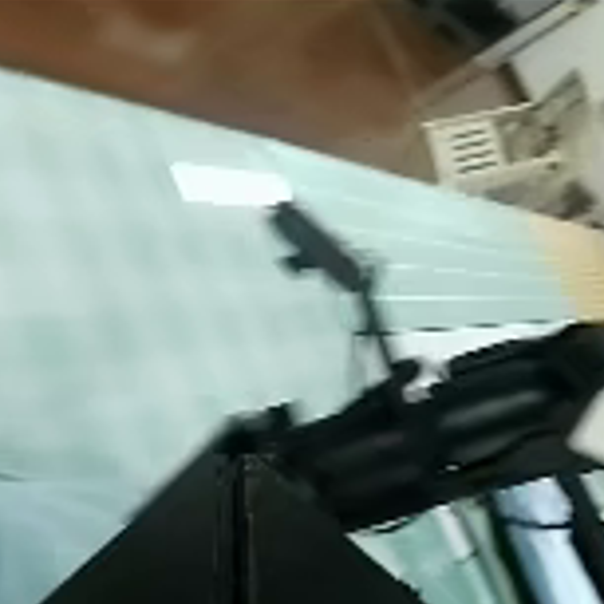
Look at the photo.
Looking at this photo, would you say the surface at 507,41 is nearer to the camera than the surface at 554,230? (yes/no) No
